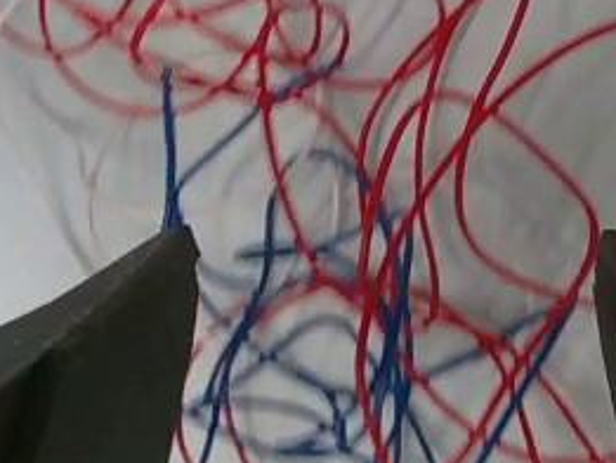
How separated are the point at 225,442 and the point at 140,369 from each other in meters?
0.158

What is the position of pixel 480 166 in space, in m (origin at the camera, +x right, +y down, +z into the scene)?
(0.042, -0.017, 0.226)

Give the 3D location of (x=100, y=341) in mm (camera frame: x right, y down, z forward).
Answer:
(-23, 12, 104)

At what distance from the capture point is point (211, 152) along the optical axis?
26.6cm

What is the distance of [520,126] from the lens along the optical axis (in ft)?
0.722

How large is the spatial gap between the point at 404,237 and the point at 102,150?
0.340 feet

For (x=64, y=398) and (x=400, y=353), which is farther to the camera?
(x=400, y=353)

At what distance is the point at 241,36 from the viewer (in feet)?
0.847

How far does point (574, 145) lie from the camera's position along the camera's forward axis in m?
0.214

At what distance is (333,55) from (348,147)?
0.082ft

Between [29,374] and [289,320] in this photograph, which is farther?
[289,320]

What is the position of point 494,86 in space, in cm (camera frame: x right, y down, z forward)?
(4.5, -3.6, 22.3)

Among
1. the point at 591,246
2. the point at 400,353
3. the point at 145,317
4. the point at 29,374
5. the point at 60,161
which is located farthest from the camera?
the point at 60,161

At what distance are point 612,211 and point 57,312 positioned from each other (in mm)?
143

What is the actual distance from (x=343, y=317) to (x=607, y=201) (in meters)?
0.077

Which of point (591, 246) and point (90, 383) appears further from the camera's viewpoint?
point (591, 246)

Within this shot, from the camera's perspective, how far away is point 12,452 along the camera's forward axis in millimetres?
83

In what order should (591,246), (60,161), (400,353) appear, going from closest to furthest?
(591,246)
(400,353)
(60,161)

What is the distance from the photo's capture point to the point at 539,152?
0.219m

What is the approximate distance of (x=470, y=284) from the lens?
23.0cm

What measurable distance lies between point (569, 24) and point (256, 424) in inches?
5.47

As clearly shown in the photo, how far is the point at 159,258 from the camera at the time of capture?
5.14 inches

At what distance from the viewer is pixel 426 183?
0.234 meters
